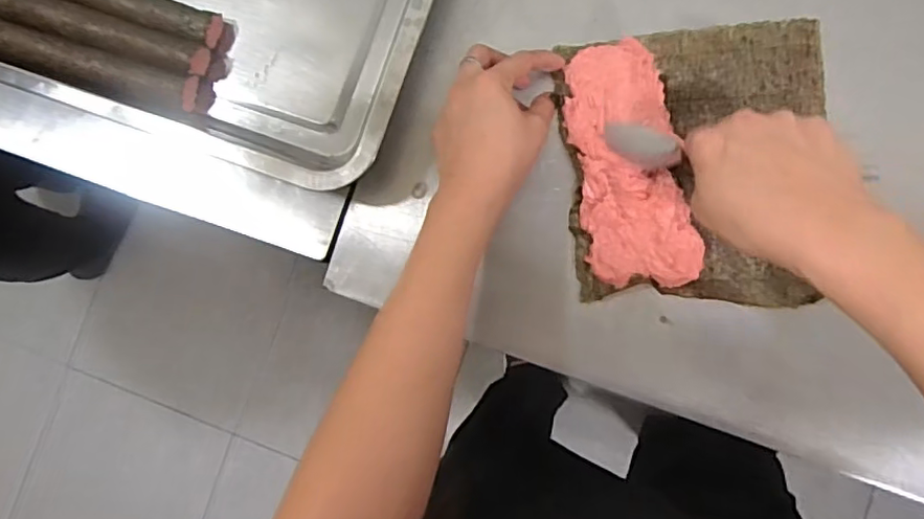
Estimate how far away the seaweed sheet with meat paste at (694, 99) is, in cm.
43.8
